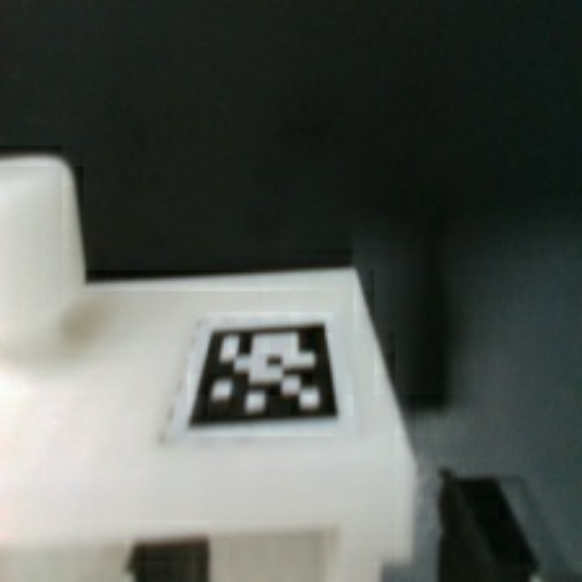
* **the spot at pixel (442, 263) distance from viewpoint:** 9.0 centimetres.
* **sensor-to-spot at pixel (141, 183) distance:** 8.5 centimetres.
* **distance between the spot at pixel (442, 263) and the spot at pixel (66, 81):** 8.0 centimetres.
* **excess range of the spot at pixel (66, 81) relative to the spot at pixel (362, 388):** 2.4 centimetres.
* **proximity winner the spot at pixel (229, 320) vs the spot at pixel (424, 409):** The spot at pixel (229, 320).
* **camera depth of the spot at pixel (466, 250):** 8.9 centimetres.
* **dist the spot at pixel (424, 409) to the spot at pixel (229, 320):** 5.0 centimetres.
